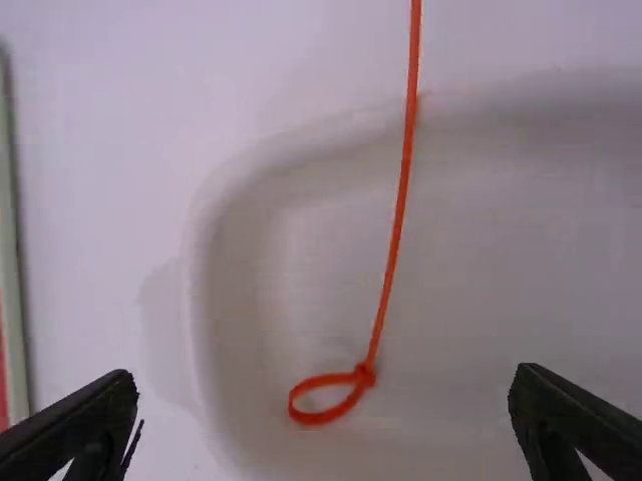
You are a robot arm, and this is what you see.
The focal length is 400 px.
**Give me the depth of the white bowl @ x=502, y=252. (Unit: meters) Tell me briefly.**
0.156 m.

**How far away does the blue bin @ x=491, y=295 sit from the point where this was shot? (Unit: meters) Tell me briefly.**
I can't tell, because I don't see any blue bin.

